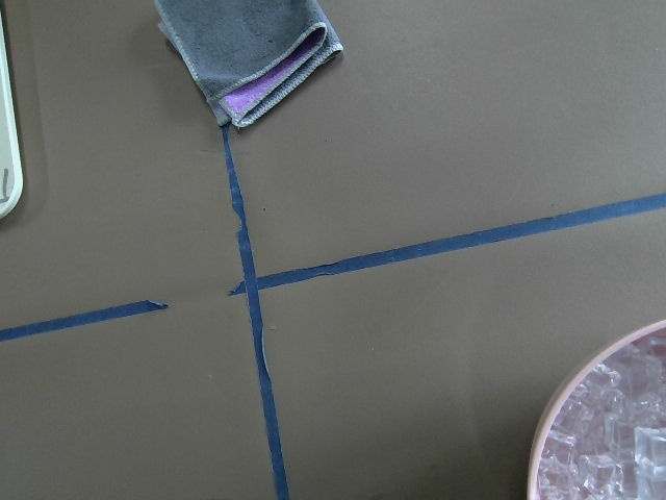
Operator: Range to the point at [648, 264]? [inches]
Robot: 13.0
Operator: If I'm looking through this camera, how far away is the point at [608, 72]? [inches]
Robot: 13.7
Operator: How far into the scene is the point at [137, 64], counting from the camera? [inches]
Robot: 16.8
Operator: Along the viewing direction, how far away is the point at [215, 481]? [inches]
Robot: 14.8
Operator: Tell me the distance from the camera to the point at [485, 33]. [inches]
Robot: 14.5
Operator: From the camera, how far is the point at [116, 110]? [inches]
Robot: 16.8
Operator: Range to the point at [264, 20]? [inches]
Robot: 15.5
Operator: I want to know how far the point at [264, 20] is from the point at [215, 481]. [inches]
Robot: 14.6
